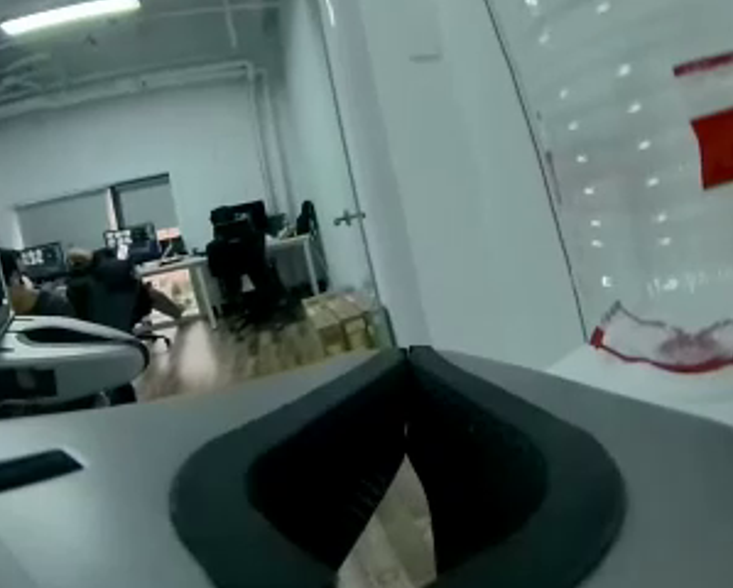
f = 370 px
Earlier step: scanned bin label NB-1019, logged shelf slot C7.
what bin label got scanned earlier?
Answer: The scanned bin label was NB-1019.
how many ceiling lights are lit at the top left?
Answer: One ceiling light is lit.
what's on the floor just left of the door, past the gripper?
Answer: cardboard boxes
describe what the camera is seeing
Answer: A tilted gripper view of an office with desks, monitors, black chairs and seated people on the left, and a white wall and clear plastic packaging with red markings on the right.
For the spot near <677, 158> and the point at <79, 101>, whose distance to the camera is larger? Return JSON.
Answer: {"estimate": "point at <79, 101>"}
